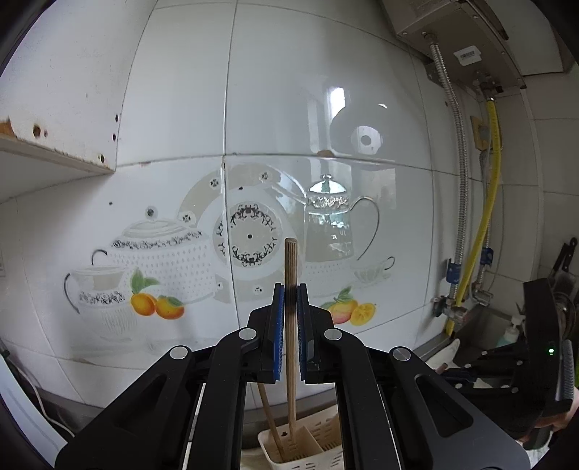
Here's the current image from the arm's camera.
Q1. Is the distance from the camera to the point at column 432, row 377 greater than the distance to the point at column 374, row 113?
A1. No.

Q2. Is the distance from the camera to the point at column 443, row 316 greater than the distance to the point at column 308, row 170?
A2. Yes.

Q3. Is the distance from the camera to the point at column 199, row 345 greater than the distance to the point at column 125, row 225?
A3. Yes.

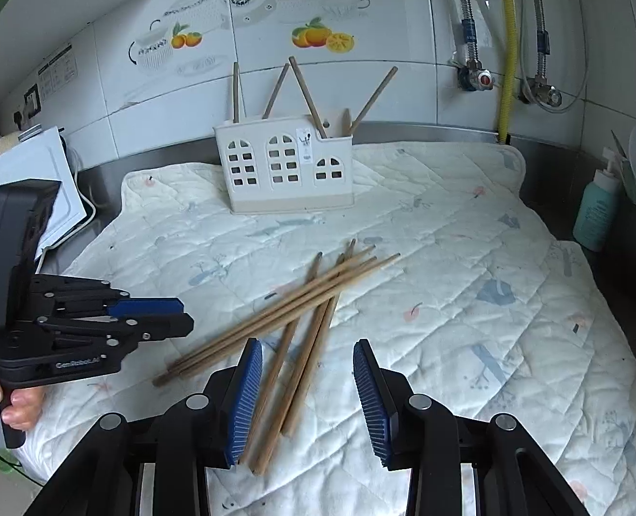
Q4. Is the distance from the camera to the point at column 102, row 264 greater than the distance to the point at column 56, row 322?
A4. Yes.

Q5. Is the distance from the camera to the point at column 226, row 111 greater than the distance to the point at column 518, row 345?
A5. Yes.

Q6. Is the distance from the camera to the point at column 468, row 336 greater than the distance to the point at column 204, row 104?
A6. No.

